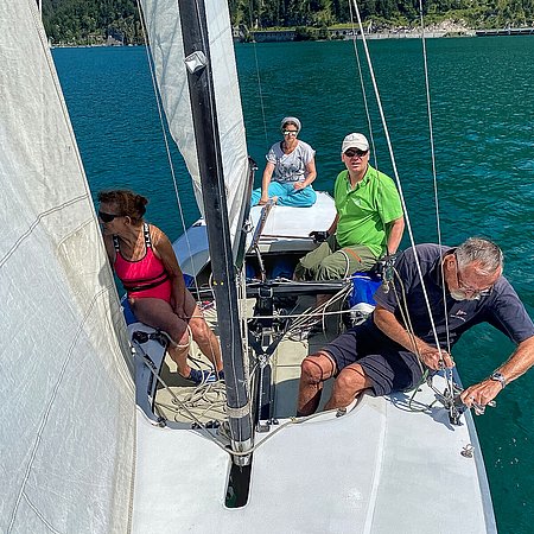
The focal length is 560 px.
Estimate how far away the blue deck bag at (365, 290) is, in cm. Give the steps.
Endpoints: (365, 272), (365, 303)
Actual span ≈ 22.9 cm
Apparent span = 303 - 272 = 31 px
Depth = focal length × actual span / apparent span = 560 × 22.9 / 31 = 413.7 cm
